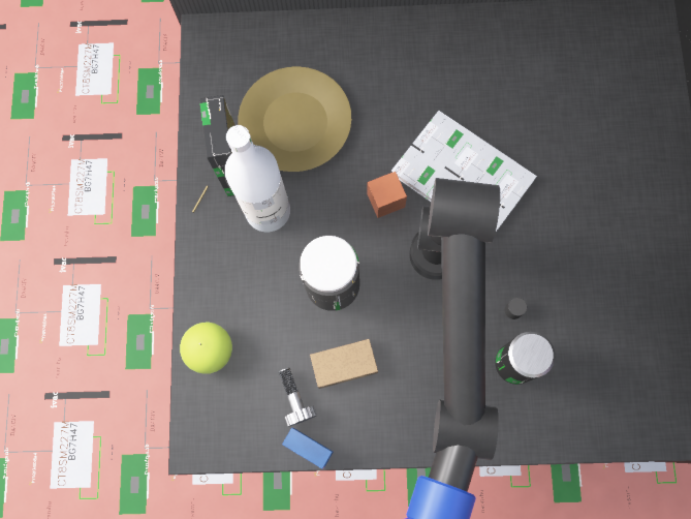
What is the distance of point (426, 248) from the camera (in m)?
1.06

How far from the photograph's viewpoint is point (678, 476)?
1.90 meters

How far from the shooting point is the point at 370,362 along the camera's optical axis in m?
1.14

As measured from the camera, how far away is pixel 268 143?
1.26 meters

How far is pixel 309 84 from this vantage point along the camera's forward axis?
127.9 centimetres

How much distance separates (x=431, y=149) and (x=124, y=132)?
1247mm

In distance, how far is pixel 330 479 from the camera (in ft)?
6.28

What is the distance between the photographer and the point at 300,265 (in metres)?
1.08

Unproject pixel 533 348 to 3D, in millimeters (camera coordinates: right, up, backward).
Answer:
(268, -127, -1044)

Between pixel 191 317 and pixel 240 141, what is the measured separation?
14.55 inches

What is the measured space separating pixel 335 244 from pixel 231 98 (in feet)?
1.27

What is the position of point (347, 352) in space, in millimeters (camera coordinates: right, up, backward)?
(3, -144, -1142)

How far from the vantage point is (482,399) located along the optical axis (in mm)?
871

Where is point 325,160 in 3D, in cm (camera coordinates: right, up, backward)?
(-3.3, 16.6, -123.5)

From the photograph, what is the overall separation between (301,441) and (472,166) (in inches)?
20.77

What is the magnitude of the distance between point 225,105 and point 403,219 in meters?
0.34

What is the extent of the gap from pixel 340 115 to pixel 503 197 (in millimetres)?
310

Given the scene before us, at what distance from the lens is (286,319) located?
1187 mm
